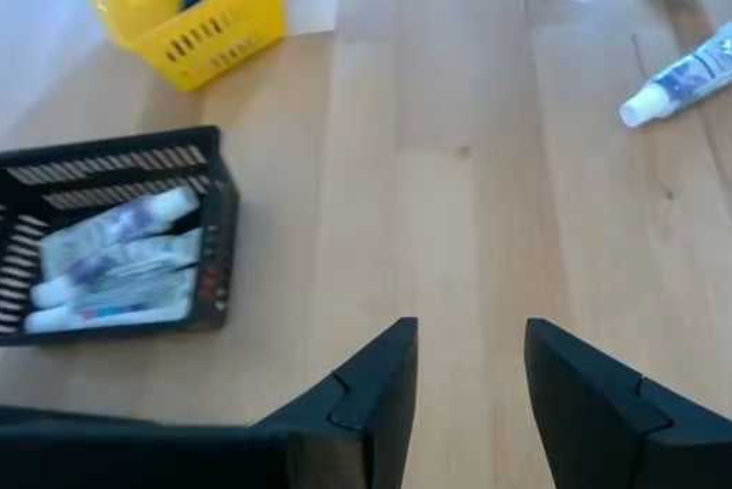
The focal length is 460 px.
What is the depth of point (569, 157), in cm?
27.4
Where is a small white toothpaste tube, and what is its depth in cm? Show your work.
Pixel: (725, 61)
Endpoints: (681, 59), (701, 98)
Size in the image = √((701 - 681)² + (98 - 59)²) = 44 px
Actual size ≈ 2.6 cm
Distance = focal length · actual size / size in the image = 460 · 2.6 / 44 = 27.2 cm
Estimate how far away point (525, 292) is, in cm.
24.5
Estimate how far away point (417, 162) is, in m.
0.28
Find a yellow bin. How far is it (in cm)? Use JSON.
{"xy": [193, 42], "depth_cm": 29.9}
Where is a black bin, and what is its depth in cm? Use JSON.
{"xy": [44, 188], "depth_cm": 27.4}
